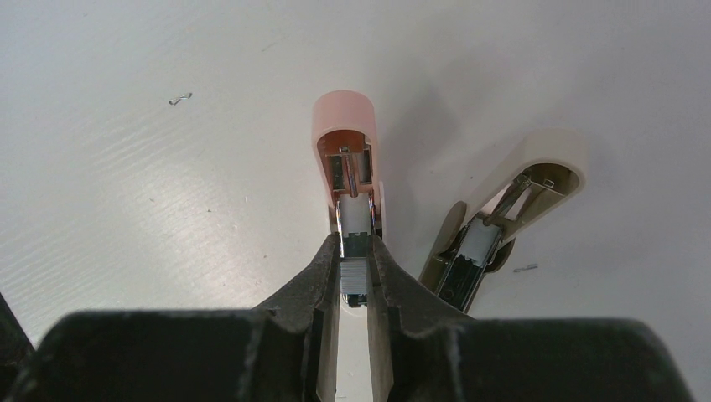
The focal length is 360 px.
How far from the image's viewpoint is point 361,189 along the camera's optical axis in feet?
0.485

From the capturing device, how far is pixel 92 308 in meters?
0.190

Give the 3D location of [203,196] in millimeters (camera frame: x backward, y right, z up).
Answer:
(-186, -80, 3)

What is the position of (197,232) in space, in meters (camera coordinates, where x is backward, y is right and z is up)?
(-0.186, -0.084, -0.016)

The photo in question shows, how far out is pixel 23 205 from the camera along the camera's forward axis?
0.189 metres

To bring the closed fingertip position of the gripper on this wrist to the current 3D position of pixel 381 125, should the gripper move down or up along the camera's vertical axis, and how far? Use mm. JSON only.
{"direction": "up", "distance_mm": 55}

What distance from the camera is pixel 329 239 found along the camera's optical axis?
0.135m

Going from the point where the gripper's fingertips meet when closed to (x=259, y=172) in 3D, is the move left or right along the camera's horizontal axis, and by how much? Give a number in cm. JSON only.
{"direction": "left", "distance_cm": 4.9}

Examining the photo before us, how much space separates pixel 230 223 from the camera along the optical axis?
186mm

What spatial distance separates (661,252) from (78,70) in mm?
312

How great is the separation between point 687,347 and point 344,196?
0.620 feet

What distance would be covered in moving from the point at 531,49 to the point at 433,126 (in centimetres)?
6.2

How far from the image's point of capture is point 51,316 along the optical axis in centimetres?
19.1

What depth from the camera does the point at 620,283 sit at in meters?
0.179

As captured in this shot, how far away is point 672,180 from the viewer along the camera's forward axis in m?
0.177

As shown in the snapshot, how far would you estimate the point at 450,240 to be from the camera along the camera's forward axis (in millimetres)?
163

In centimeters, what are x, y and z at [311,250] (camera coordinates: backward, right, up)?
(-18.5, -2.4, -2.5)

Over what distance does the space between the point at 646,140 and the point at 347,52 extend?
0.155m

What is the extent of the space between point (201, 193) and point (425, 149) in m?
0.117

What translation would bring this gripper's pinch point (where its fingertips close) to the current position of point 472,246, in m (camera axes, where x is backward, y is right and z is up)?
(-0.013, 0.053, -0.003)

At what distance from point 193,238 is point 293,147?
0.231ft

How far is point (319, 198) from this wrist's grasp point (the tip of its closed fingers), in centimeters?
4.3
